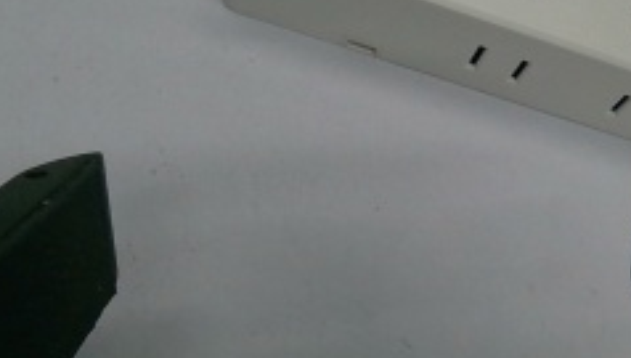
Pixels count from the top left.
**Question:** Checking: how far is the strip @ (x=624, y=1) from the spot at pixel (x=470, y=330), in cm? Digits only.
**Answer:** 10.8

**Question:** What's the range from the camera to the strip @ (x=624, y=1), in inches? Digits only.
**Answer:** 6.4

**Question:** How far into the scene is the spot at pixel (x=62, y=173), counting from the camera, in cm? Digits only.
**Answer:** 8.3

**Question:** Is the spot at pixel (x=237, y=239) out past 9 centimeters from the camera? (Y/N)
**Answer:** Y

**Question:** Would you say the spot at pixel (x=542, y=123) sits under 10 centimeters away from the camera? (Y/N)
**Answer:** N

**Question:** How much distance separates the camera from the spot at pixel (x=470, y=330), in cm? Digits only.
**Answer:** 12.7

